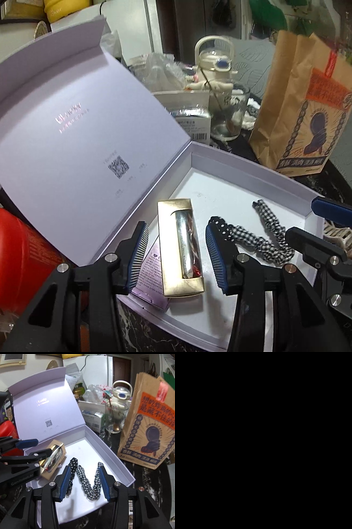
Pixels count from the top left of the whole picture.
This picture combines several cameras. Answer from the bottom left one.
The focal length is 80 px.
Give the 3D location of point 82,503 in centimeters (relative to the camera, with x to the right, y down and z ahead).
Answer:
(-1.1, 14.4, 15.6)

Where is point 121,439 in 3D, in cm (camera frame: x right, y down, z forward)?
(11.4, -0.6, 26.5)

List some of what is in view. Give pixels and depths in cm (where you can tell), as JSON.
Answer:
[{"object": "glass cup", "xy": [114, 418]}, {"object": "fabric hair tie", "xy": [86, 478]}, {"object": "dark tabletop", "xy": [144, 475], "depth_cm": 19.2}, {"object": "brown paper bag", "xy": [154, 423], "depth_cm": 12.8}]

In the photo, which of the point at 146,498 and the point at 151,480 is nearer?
the point at 146,498

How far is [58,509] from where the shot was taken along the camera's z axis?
0.141 m

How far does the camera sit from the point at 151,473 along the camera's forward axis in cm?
19.3

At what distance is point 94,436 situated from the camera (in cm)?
24.4

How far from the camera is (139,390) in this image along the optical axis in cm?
10.8

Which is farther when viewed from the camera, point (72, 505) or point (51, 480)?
point (51, 480)

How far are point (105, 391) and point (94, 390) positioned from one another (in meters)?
0.290

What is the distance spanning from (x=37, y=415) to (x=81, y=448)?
181mm

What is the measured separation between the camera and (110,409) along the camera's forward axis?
30.6 centimetres

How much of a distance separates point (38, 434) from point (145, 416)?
0.280 meters

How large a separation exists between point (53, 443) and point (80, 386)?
0.403 m

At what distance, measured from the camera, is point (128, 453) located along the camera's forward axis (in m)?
0.209

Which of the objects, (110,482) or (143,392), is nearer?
(110,482)

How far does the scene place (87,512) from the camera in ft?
0.450

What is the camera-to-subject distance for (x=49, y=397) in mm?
230
